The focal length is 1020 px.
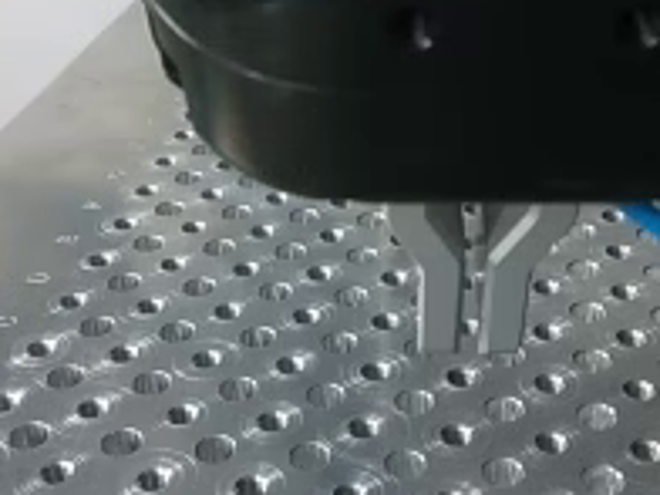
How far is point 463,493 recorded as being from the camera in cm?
20.2

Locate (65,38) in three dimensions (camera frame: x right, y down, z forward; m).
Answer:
(-0.347, -0.274, 1.385)

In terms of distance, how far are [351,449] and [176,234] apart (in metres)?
0.10

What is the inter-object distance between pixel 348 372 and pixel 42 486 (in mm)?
71

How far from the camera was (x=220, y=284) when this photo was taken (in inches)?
10.65

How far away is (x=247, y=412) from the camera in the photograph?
0.23m

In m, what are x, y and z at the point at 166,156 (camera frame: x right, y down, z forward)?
(-0.053, -0.029, 0.336)

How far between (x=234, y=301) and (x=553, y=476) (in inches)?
3.81

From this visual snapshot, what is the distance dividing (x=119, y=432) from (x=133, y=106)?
177mm

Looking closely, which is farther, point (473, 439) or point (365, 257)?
point (365, 257)

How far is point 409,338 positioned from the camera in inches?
9.71

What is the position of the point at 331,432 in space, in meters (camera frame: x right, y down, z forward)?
(0.000, 0.040, 0.219)

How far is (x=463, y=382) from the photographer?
23.2cm

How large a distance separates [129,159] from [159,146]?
0.49 inches

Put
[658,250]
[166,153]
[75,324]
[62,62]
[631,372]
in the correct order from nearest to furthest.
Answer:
[631,372] < [75,324] < [658,250] < [166,153] < [62,62]

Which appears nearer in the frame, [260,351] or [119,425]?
[119,425]

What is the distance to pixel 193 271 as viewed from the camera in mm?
276

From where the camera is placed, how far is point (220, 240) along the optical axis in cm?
29.0

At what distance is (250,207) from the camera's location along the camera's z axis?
1.004 feet

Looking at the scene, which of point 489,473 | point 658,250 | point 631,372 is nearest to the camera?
point 489,473

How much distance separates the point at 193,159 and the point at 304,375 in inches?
4.68

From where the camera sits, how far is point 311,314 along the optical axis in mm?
257
